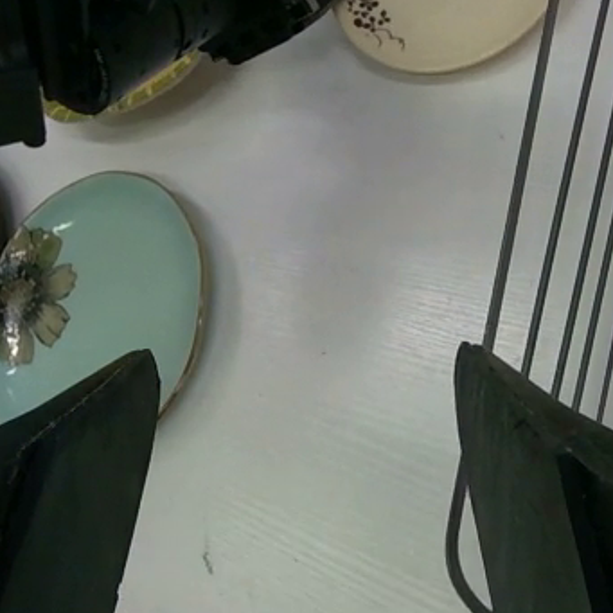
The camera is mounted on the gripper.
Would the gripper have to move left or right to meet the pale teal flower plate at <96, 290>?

left

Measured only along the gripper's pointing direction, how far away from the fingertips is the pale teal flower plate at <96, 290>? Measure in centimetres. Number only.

22.4

